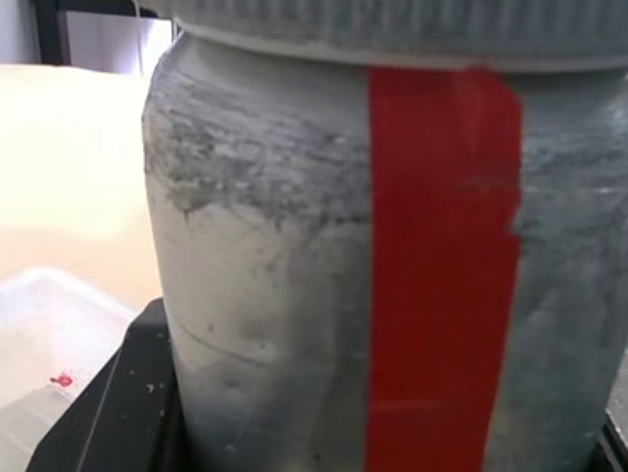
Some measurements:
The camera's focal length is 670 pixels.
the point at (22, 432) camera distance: 233 millimeters
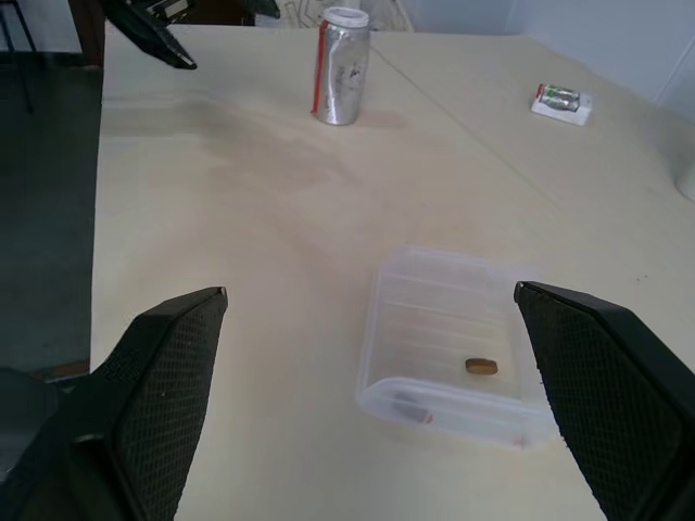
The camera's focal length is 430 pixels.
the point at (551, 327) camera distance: 88 millimeters
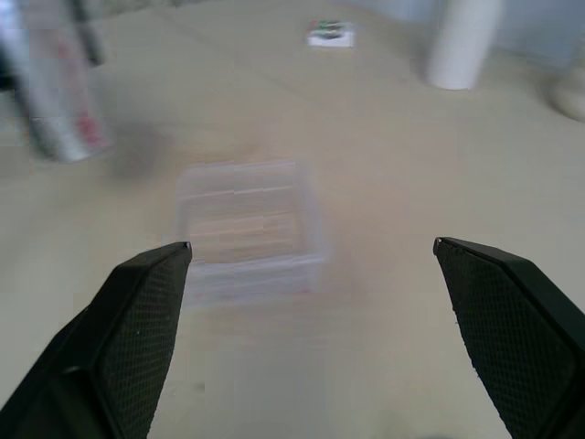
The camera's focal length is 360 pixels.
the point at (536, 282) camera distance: 69 millimeters
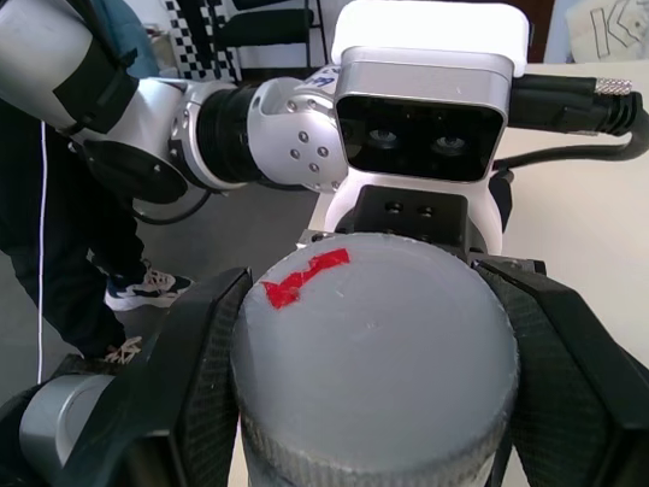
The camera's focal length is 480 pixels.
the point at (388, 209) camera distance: 149 millimeters
